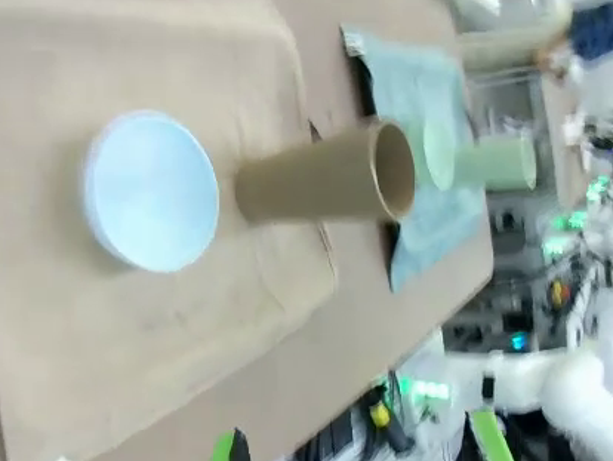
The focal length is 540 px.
Prompt: I need to know which is nearer the camera, the blue bowl seen at (x=151, y=191) or the spot at (x=27, y=340).
Response: the spot at (x=27, y=340)

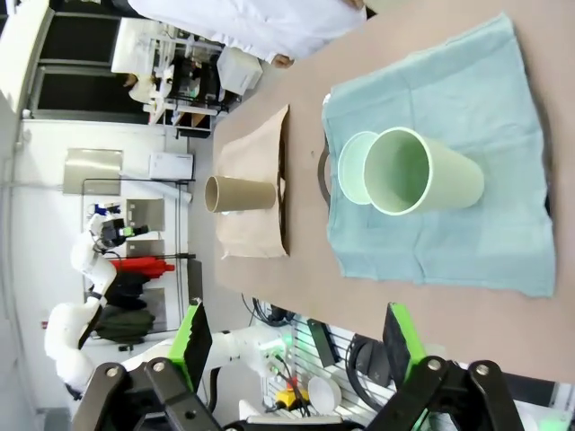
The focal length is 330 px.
Prompt: I need to know which is nearer the camera, the spot at (x=183, y=127) or the spot at (x=454, y=303).
Response: the spot at (x=454, y=303)

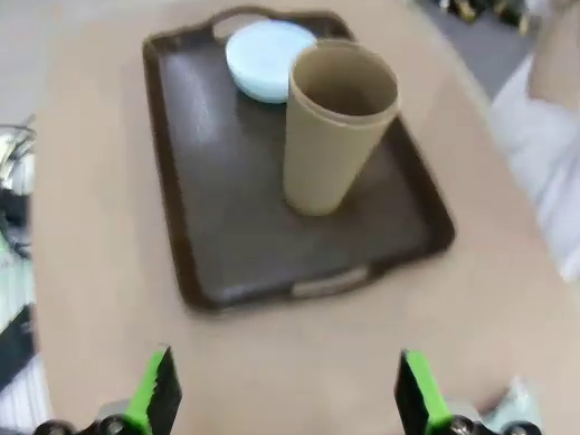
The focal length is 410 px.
Prompt: I need to know which is nearer the camera, the tan cup seen at (x=339, y=122) or the brown tray seen at (x=222, y=200).
Response: the tan cup

